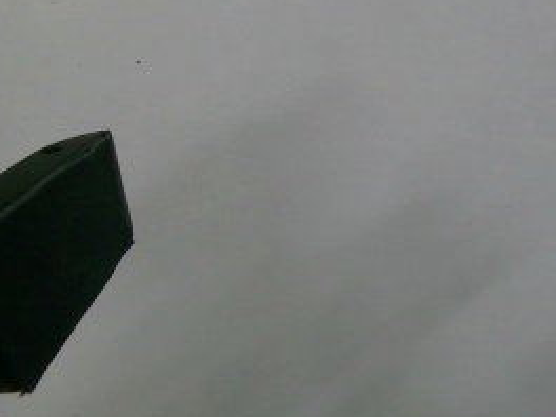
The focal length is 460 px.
Which of the surface at 312,7 or the surface at 434,399 is the shorter distance from the camera?
The surface at 434,399.
Figure out whether the surface at 234,378 or the surface at 167,234 is nearer the camera.
The surface at 234,378.
Which is further into the scene, the surface at 338,190 or the surface at 373,344?
The surface at 338,190.
